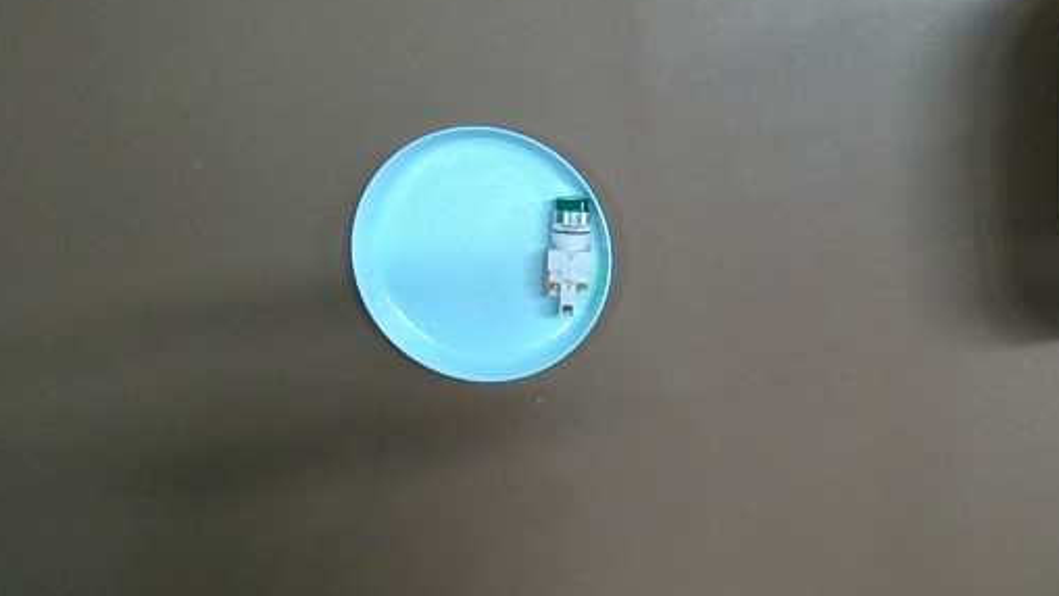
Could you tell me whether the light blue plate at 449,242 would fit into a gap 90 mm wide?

No

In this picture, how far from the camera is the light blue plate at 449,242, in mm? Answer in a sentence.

The light blue plate at 449,242 appears at a camera distance of 586 mm.

